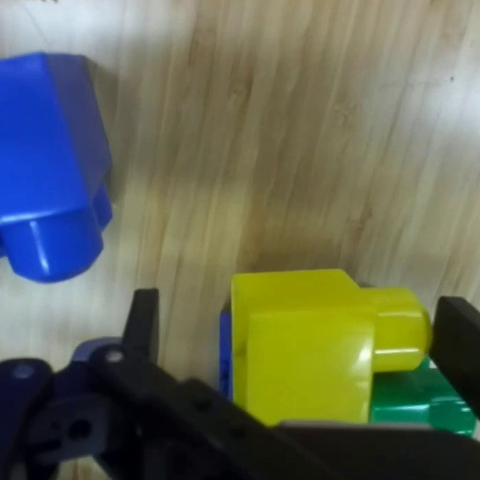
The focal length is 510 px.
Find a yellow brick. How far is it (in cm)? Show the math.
Position in the image: (308, 358)
Opposite edges: (231, 348), (428, 344)
Apparent span = √((428 − 231)² + (348 − 344)²) = 197 px
True span ≈ 5.7 cm
Depth = focal length × true span ÷ apparent span = 510 × 5.7 ÷ 197 = 14.8 cm
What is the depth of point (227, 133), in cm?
17.9
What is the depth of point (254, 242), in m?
0.194
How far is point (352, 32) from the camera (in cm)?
17.1
